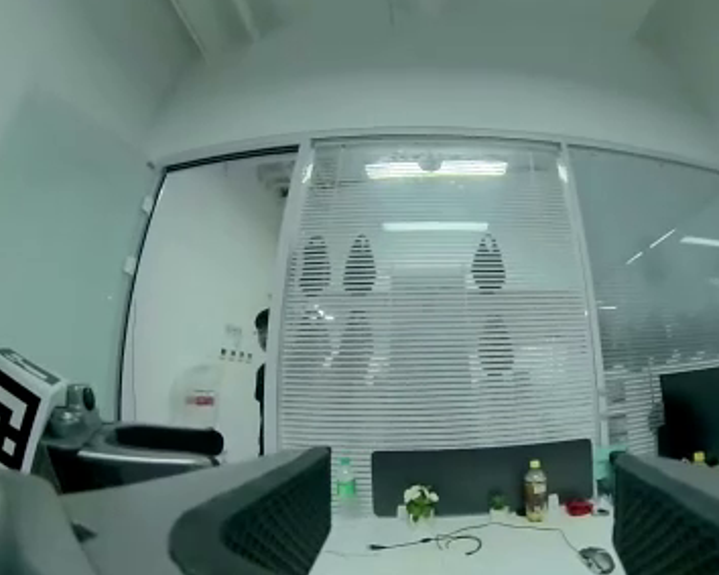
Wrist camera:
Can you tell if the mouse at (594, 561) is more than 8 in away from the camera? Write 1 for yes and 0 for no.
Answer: 1
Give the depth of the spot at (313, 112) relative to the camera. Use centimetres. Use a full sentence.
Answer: The range from the camera to the spot at (313, 112) is 150.2 cm.
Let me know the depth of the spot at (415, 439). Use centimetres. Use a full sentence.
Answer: Along the camera's viewing axis, the spot at (415, 439) is 102.1 cm out.
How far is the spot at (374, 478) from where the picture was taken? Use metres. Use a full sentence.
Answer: From the lens, the spot at (374, 478) is about 0.964 m away.
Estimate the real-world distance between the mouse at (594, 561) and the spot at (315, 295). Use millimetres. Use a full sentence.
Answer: The mouse at (594, 561) and the spot at (315, 295) are 1261 mm apart.
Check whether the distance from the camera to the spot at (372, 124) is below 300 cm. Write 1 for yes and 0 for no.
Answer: 1
